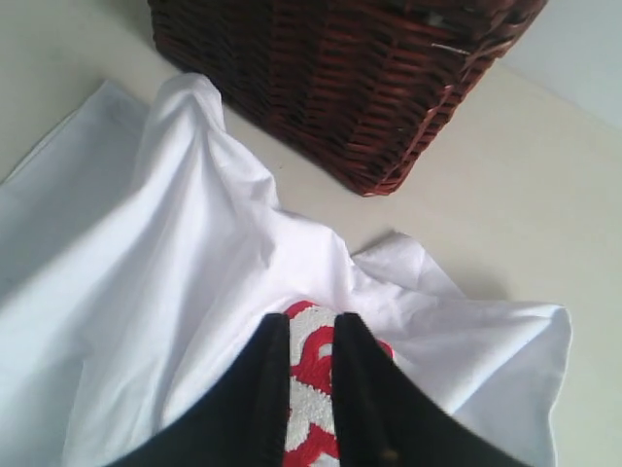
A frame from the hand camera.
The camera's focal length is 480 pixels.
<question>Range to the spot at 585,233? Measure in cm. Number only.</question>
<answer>45</answer>
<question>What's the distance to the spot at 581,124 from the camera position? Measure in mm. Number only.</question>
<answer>504</answer>
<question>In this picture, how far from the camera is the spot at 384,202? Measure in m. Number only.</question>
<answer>0.44</answer>
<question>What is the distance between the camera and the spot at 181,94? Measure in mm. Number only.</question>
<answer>328</answer>
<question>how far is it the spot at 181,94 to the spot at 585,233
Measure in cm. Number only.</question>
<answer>38</answer>
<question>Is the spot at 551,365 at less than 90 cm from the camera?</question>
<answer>Yes</answer>
